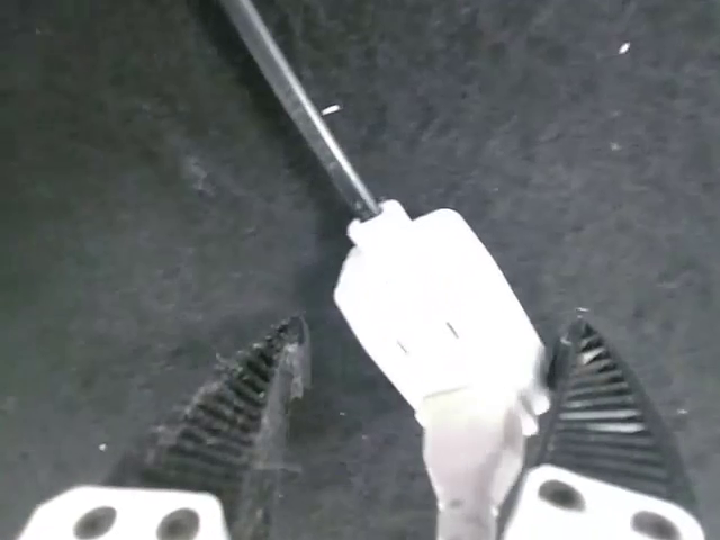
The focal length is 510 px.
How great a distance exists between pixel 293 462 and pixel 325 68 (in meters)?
0.106

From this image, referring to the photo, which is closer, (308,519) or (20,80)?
(20,80)

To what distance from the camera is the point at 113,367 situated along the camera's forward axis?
127mm

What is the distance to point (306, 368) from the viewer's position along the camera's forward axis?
0.418 ft

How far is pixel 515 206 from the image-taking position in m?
0.117

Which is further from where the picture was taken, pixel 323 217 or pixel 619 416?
pixel 323 217

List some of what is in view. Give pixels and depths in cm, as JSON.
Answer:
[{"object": "white cabled connector block", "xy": [433, 297], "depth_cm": 10.9}]

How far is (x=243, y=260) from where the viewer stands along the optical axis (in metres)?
0.117

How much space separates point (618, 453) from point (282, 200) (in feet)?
0.258

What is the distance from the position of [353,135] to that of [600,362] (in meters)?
0.068

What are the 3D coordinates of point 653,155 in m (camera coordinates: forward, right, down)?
(0.114, 0.066, -0.024)

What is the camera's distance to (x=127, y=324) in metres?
0.122

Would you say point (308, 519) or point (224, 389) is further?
point (308, 519)

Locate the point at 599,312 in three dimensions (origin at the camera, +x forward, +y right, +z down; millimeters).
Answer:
(131, 63, 13)

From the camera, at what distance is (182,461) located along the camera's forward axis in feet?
0.272

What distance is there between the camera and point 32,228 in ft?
0.361

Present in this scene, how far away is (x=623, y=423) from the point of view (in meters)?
0.088

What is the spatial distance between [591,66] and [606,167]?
2.2cm
